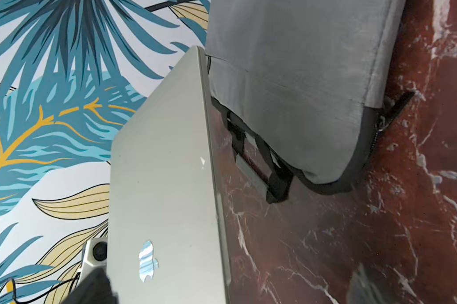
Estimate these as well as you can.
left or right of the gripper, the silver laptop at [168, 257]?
left

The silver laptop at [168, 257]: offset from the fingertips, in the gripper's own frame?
left by 4.7 cm, down by 10.8 cm, forward by 9.7 cm

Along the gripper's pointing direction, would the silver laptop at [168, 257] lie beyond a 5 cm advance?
yes

